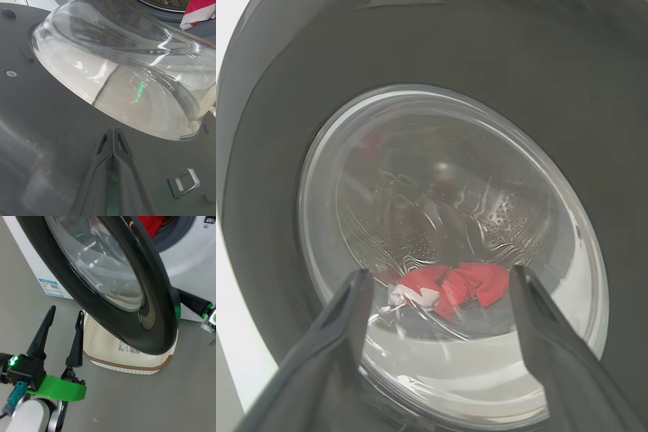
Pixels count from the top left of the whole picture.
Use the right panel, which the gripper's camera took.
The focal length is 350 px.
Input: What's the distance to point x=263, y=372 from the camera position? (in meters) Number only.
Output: 0.468
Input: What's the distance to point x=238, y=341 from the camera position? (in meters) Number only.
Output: 0.456
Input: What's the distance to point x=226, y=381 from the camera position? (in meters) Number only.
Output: 0.811
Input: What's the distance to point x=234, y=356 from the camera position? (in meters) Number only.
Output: 0.465
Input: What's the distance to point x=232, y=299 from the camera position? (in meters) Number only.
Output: 0.434
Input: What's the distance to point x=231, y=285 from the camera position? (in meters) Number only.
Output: 0.427
